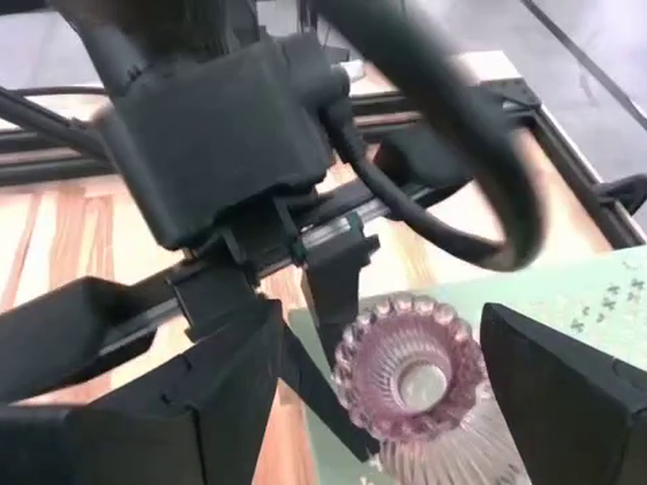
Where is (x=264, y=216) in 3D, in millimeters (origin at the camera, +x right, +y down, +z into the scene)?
(-18, -8, 138)

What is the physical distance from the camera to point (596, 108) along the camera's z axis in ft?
6.71

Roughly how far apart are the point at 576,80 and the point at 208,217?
263.1 centimetres

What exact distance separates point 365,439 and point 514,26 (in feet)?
9.72

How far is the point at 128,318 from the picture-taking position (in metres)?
0.15

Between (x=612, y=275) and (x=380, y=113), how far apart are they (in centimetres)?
37.9

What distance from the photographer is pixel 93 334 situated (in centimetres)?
13.9

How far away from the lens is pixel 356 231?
153 millimetres

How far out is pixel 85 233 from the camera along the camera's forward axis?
453 millimetres

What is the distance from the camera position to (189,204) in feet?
0.31

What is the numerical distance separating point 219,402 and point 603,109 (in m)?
2.48

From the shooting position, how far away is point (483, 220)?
0.47 metres

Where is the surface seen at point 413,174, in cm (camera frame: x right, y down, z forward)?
(3.1, -2.3, 15.0)

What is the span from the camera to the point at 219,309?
14.4 cm

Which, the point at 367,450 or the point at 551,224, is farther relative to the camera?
the point at 551,224

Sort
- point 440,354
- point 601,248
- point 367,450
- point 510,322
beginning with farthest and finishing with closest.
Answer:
point 601,248
point 367,450
point 440,354
point 510,322

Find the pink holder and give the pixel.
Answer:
(411,363)

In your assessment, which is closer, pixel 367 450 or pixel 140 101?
pixel 140 101
